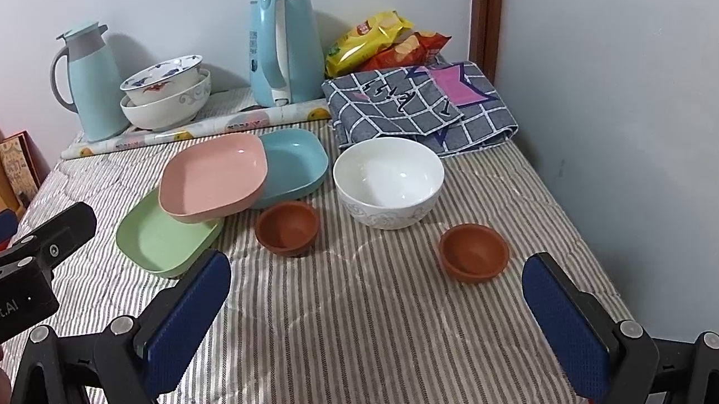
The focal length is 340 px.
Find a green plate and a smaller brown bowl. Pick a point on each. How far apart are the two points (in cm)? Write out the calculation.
Green plate: at (161, 243), depth: about 35.8 cm
Smaller brown bowl: at (287, 226), depth: about 37.5 cm
Difference across the image: about 17.0 cm
Depth difference = 37.5 - 35.8 = 1.7 cm
Straight-line distance = sqrt(difference across the image^2 + depth difference^2) = sqrt(17.0^2 + 1.7^2) = 17.1 cm
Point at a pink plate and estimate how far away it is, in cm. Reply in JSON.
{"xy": [213, 178], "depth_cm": 40.7}
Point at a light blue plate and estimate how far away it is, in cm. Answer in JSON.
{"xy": [297, 155], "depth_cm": 48.5}
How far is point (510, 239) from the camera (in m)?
0.363
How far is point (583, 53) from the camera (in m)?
0.448
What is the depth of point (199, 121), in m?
0.556
